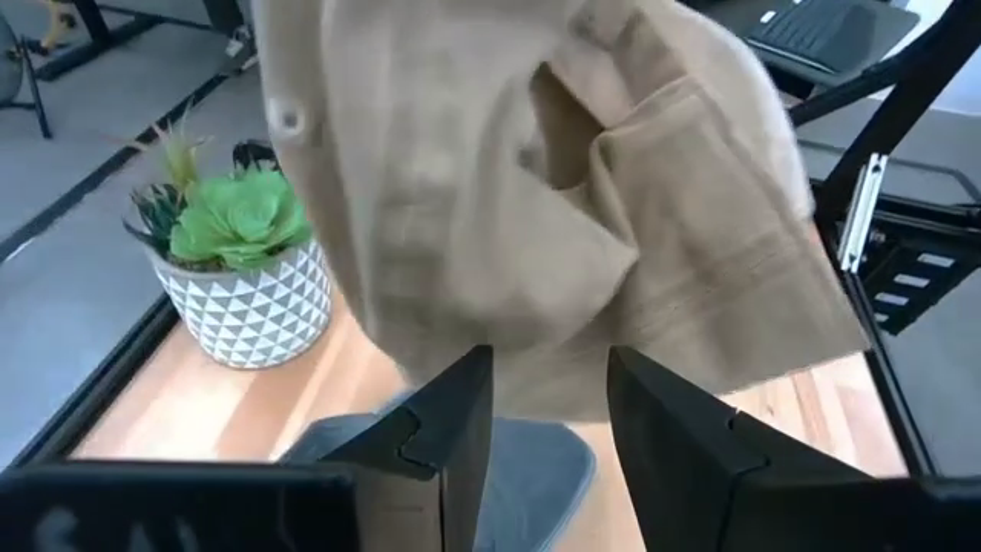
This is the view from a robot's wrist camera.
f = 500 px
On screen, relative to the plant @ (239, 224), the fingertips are lower.
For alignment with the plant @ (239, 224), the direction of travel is left.
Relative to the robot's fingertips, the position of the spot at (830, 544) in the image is lower.
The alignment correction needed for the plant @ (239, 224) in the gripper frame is 0.20 m left and 0.03 m down.
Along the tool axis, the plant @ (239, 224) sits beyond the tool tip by 0.27 m.
